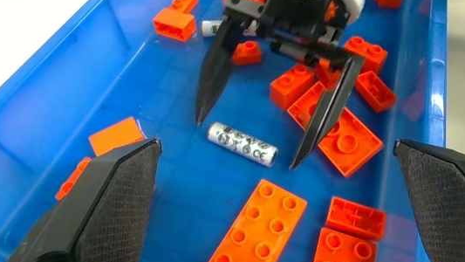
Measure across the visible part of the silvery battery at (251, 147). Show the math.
Real size: about 4.7 cm
Edges: (208, 129), (275, 158)
Apparent size = sqrt((275 - 208)^2 + (158 - 129)^2) = 73 px
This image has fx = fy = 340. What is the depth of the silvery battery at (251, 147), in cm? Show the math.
Distance from the camera = focal length * real size / apparent size = 340 * 4.7 / 73 = 21.9 cm
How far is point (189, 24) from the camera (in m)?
0.273
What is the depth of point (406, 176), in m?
0.095
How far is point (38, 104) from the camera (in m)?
0.196
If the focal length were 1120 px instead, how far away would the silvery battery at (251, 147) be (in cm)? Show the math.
Distance from the camera = focal length * real size / apparent size = 1120 * 4.7 / 73 = 72.1 cm
